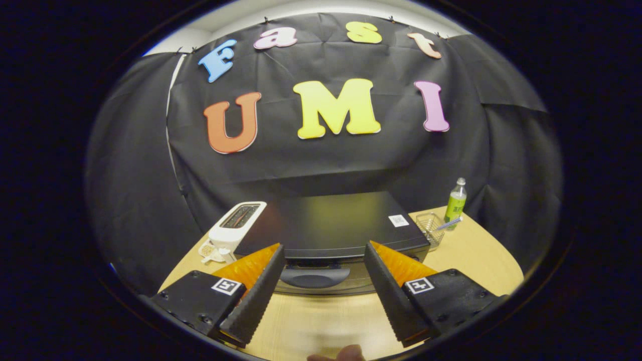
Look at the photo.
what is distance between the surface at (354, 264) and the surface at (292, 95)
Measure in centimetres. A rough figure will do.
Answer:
70 centimetres.
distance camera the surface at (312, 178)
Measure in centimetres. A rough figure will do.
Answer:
66 centimetres.
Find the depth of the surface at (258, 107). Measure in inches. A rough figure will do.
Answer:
23 inches.
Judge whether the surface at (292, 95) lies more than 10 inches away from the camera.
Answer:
Yes.
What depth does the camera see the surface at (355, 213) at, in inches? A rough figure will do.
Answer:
12 inches.
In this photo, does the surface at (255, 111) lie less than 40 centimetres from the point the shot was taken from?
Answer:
No.
